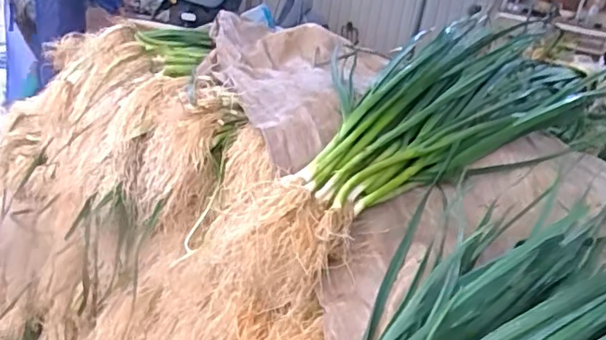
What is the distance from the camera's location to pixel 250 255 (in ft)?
1.959

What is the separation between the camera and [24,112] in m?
1.431

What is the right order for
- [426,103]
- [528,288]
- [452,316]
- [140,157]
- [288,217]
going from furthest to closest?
[140,157]
[426,103]
[288,217]
[528,288]
[452,316]

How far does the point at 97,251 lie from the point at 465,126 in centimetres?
67.4

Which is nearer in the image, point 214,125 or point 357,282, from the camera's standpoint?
point 357,282

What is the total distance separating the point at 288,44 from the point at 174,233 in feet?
1.428

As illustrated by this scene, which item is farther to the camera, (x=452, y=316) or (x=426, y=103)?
(x=426, y=103)

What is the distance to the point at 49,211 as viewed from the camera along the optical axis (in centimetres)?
130.1

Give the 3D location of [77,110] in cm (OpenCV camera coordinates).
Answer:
(-41.9, -11.1, 106.5)

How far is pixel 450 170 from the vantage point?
726 millimetres

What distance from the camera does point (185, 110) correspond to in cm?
80.1

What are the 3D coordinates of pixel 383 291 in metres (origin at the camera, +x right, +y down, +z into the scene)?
(0.078, 0.118, 0.569)

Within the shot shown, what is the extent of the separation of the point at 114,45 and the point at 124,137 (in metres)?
0.300

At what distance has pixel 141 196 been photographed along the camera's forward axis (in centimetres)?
84.5

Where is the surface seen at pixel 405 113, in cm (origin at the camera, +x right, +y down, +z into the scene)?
(12.8, -7.0, 73.7)

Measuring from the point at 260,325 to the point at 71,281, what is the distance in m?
0.625

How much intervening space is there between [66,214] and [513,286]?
3.231 feet

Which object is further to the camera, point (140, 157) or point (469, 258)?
point (140, 157)

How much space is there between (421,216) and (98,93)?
2.151 feet

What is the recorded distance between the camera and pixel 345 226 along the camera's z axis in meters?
0.620

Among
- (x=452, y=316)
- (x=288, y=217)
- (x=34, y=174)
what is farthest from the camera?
(x=34, y=174)

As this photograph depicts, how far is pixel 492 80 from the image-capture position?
85.6 centimetres

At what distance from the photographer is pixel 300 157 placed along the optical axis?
702 mm
